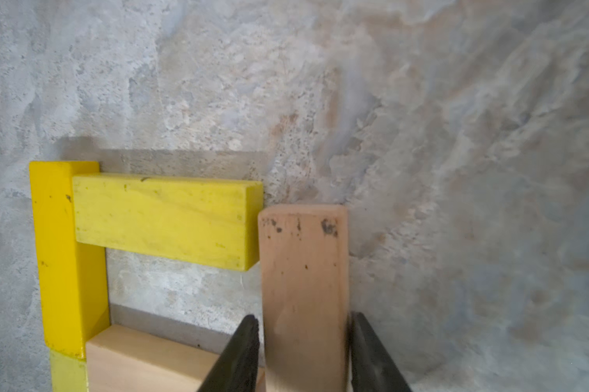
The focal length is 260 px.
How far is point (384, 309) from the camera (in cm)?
9.4
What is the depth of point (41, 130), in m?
0.146
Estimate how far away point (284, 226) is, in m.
0.083
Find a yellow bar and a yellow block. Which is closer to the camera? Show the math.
Yellow bar: pixel (68, 368), depth ≈ 13.6 cm
Yellow block: pixel (185, 219), depth ≈ 10.1 cm
Compare the depths: 10.1 < 13.6
Answer: yellow block
